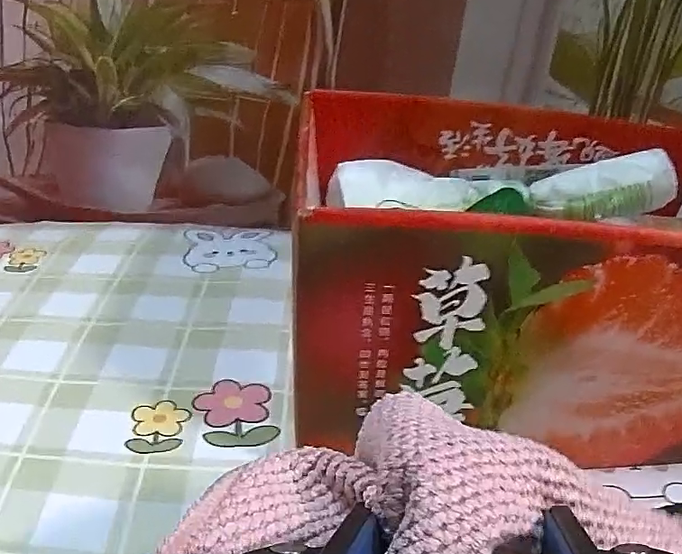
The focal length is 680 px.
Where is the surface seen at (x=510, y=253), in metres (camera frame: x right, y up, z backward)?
(0.062, 0.009, -0.245)

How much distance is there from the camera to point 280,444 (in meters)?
0.313

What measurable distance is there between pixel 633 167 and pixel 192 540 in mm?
392

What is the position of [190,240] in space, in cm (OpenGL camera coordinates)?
(-11.9, 3.0, -52.4)

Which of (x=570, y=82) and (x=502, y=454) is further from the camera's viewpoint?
(x=570, y=82)

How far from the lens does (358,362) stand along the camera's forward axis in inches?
10.45

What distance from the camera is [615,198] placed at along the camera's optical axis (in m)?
0.413

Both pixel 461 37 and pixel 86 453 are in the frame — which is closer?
pixel 86 453

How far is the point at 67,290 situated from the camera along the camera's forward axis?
1.452ft

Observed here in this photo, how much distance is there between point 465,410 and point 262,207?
412mm

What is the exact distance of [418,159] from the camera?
0.451 m

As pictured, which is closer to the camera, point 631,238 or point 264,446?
point 631,238

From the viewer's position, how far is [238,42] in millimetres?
573

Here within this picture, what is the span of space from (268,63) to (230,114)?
0.191ft

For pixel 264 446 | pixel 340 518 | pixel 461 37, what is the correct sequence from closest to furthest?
pixel 340 518
pixel 264 446
pixel 461 37

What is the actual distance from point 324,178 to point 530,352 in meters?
0.230

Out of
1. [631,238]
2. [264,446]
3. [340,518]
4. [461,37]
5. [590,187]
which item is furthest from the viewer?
[461,37]

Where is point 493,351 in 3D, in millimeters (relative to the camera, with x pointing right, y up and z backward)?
(61, -30, -265)

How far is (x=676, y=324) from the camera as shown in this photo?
0.858 ft

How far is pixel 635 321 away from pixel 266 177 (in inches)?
17.22

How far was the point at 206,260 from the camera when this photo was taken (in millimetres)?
490

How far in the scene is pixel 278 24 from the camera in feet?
1.855

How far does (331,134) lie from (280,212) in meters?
0.221
